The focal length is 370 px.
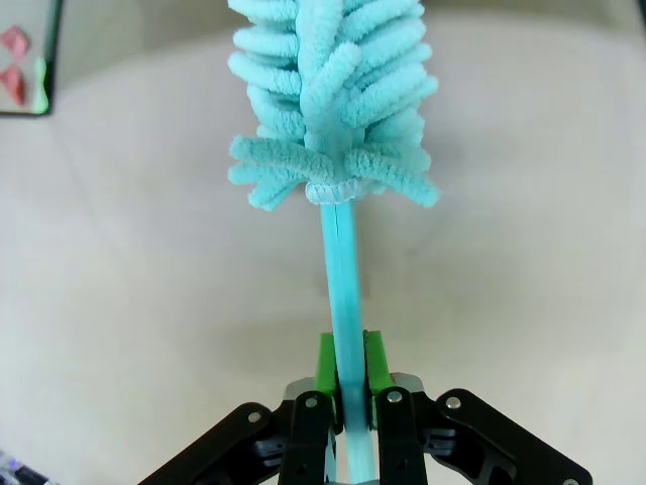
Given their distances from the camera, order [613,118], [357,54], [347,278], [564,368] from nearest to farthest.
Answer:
[357,54] < [347,278] < [613,118] < [564,368]

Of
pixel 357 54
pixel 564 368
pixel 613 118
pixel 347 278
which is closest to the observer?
pixel 357 54

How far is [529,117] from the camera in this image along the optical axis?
0.507 feet

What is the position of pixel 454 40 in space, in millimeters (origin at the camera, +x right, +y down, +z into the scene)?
(63, -102, 152)

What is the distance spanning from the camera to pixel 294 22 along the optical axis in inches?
3.89

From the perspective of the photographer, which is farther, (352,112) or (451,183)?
(451,183)

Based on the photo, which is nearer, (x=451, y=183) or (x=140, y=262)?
(x=451, y=183)

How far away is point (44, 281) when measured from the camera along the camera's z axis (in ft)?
0.724

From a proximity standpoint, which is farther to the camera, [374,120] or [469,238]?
[469,238]

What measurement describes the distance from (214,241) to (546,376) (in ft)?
0.676

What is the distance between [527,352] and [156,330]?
0.728ft

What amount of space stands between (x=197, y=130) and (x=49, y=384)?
0.269m

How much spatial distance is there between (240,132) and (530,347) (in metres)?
0.194

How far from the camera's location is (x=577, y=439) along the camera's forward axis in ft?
0.607

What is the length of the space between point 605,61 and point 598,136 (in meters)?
0.046

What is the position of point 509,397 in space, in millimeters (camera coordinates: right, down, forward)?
(108, 88, 186)

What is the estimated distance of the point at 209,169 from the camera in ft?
0.602

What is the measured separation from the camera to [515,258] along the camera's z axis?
17.0cm

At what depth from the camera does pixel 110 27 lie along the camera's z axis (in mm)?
174

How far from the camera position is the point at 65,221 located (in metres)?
0.206

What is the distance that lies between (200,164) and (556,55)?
0.199 metres

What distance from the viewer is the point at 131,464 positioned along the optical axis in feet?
0.824

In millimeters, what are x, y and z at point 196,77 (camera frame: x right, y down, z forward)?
(-70, -92, 174)
